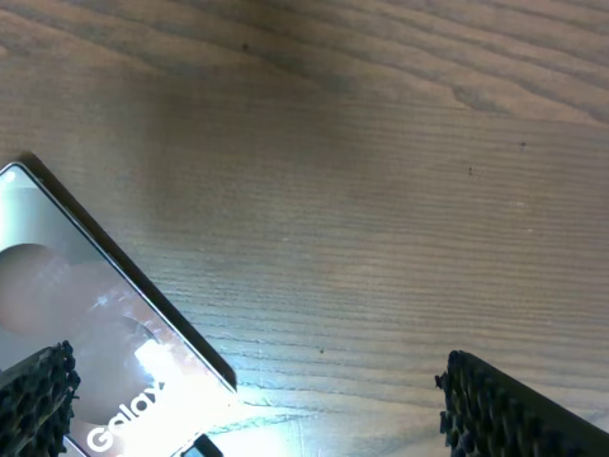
[INFO] camera depth of the flat glossy brownish phone located at x=50, y=298 (m): 0.191
[INFO] distance from the spot at pixel x=599, y=328 to the spot at pixel x=381, y=232 (m): 0.159
